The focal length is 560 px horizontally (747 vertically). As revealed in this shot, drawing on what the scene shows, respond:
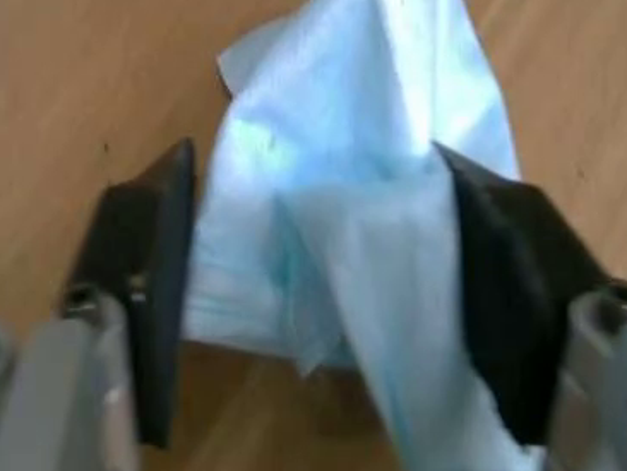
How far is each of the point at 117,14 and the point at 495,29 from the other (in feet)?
0.438

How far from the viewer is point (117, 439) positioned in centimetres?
8.8

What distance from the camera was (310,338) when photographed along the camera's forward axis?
0.131 metres

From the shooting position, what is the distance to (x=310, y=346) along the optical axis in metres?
0.131

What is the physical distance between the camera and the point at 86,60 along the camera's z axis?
0.187 meters

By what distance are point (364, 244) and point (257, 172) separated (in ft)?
0.093

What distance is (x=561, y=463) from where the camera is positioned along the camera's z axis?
3.92 inches

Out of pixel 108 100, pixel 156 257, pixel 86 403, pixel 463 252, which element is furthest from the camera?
pixel 108 100

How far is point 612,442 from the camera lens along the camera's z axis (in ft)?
0.283

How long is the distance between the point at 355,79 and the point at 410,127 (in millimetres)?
15

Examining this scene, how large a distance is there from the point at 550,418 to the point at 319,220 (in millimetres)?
50

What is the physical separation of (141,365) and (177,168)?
0.040 meters

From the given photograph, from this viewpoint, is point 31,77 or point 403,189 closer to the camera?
point 403,189

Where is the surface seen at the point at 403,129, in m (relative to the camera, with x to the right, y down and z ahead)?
(0.020, -0.018, 0.127)

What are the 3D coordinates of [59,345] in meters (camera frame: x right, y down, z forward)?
(-0.037, 0.012, 0.077)

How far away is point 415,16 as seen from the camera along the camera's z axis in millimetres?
127

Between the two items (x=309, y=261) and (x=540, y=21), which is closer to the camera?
(x=309, y=261)

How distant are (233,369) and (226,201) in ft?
0.127

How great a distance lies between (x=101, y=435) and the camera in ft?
0.275

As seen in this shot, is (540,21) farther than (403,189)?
Yes

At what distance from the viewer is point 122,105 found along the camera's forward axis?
0.181 meters

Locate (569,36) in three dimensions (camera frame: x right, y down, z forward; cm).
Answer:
(8.5, -5.0, 19.2)

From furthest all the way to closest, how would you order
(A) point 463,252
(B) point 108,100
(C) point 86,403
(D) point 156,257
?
1. (B) point 108,100
2. (A) point 463,252
3. (D) point 156,257
4. (C) point 86,403
